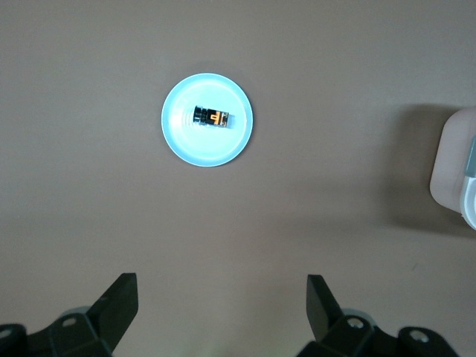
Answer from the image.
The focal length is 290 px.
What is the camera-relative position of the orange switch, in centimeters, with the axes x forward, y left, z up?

55.5, 5.4, 12.3

